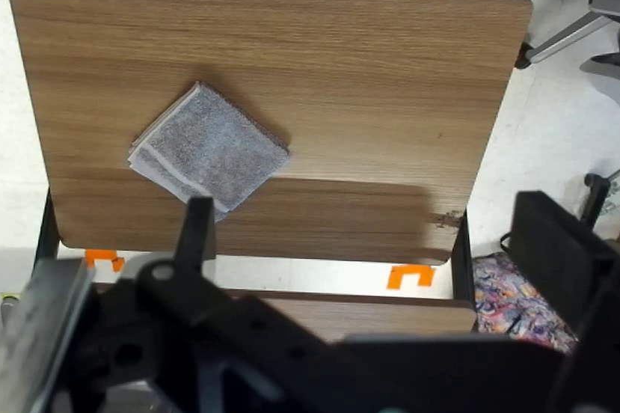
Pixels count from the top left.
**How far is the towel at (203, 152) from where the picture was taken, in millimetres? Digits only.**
733

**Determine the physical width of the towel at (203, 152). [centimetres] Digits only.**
16.3

